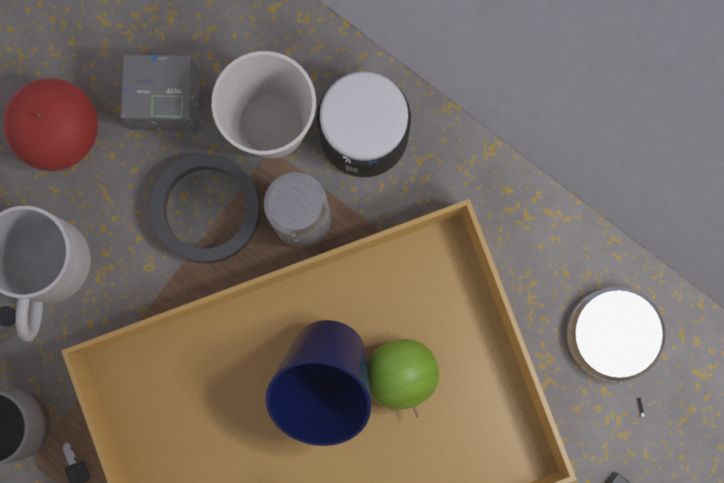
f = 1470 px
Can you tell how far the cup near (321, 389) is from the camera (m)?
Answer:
1.32
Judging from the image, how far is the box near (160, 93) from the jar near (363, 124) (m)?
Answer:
0.19
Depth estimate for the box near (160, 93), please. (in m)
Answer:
1.31
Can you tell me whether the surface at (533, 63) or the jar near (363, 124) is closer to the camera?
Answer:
jar near (363, 124)
